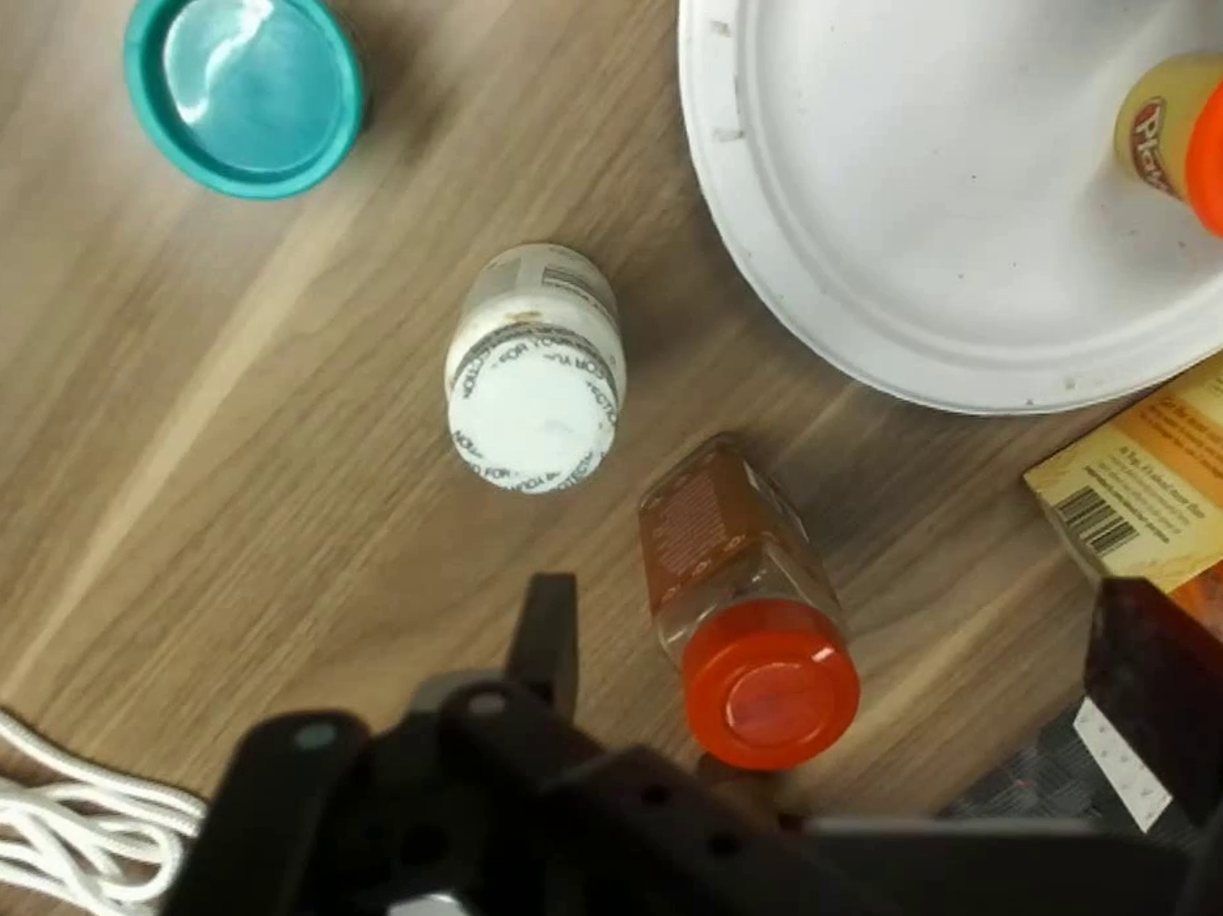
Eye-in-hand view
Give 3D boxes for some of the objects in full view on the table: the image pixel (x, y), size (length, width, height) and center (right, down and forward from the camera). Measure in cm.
- white pill bottle: [535, 374], [4.4, 4.1, 8.4], [-1.9, -3.1, 26.1] cm

